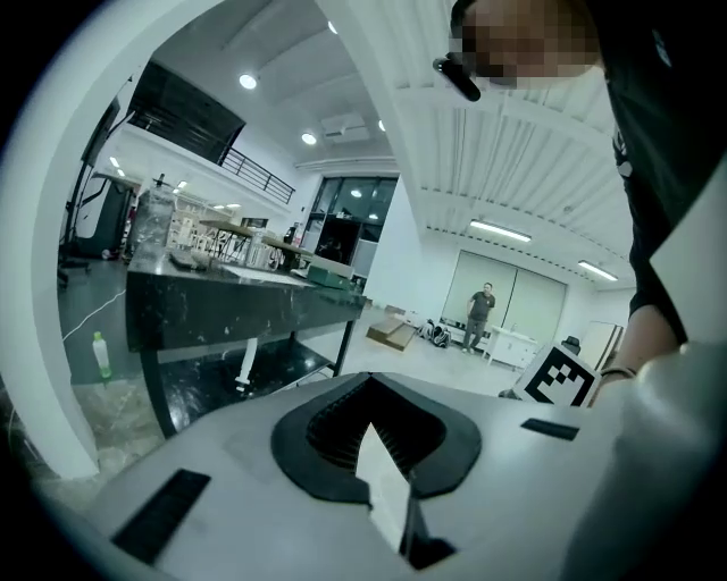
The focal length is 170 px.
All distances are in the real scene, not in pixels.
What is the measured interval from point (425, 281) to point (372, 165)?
4.31 metres

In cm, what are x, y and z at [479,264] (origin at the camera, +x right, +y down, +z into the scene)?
(311.3, -69.5, 420.7)

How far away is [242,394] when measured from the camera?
0.56 m

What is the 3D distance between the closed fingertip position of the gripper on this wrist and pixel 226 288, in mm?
389

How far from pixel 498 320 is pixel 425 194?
12.272 ft

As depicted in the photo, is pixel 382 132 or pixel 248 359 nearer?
pixel 248 359

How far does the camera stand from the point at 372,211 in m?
5.41

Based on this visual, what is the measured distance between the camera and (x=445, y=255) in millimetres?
4459

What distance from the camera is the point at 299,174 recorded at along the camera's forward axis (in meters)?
6.36

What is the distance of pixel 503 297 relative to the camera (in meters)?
3.94

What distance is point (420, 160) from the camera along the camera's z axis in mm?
2170

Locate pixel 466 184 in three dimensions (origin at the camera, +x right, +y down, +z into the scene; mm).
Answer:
(1628, -1741, 2319)

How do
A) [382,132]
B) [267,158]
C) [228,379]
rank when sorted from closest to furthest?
[228,379] < [382,132] < [267,158]

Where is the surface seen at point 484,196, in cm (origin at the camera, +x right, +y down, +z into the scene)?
(204.2, -162.7, 242.0)

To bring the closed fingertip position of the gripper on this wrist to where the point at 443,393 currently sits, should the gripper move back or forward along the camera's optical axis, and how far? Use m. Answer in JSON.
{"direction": "back", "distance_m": 0.037}

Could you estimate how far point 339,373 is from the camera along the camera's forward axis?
3.530 feet

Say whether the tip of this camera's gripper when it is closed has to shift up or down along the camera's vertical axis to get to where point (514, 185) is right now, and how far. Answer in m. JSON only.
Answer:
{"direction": "up", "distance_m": 1.597}

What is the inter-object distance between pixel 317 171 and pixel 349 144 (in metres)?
2.03

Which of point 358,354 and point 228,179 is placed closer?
point 358,354

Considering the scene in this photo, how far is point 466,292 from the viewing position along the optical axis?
14.111ft

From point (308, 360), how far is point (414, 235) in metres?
4.58

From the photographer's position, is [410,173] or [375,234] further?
[375,234]

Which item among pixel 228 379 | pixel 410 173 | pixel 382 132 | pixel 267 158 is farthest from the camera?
pixel 267 158

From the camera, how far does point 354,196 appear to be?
569.5cm

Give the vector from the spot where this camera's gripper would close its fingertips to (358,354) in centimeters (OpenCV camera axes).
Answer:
(-12.4, 81.7, 210.6)

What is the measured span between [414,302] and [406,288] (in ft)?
1.46

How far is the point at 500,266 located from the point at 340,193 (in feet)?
19.34
